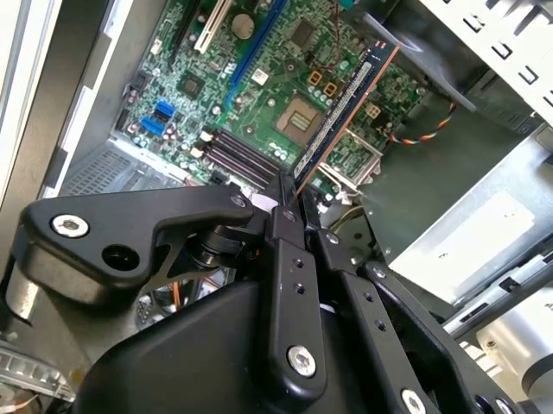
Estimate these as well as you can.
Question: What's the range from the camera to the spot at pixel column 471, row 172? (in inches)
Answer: 9.5 inches

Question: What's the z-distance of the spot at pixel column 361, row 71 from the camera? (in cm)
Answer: 13.7 centimeters

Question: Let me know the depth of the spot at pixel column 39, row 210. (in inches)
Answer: 2.6 inches

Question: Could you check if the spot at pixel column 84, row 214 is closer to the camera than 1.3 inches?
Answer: No

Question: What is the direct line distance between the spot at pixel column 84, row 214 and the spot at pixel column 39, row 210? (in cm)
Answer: 0.8 centimeters

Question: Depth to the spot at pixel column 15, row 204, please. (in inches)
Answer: 8.9 inches

